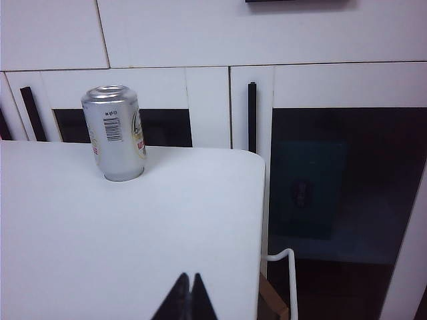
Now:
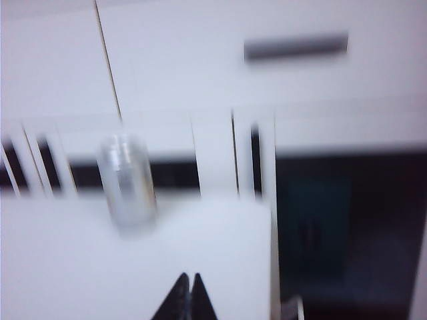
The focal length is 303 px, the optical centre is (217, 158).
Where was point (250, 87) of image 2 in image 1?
[249, 37]
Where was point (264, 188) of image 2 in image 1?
[259, 145]
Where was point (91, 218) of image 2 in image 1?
[79, 170]
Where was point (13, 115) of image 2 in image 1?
out of view
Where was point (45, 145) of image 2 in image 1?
[29, 94]
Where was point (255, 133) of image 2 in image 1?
[253, 89]
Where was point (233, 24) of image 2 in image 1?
out of view
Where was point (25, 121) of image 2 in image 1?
[7, 67]
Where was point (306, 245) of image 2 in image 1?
[297, 205]
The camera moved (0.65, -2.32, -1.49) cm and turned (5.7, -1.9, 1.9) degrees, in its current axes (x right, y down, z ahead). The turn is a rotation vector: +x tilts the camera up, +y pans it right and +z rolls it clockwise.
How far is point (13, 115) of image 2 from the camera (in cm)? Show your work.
Match in image 1: out of view, so can't triangulate
Estimated depth ≈ 57.1 cm
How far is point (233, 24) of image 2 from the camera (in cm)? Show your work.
Match in image 1: out of view, so can't triangulate
Estimated depth ≈ 45.8 cm
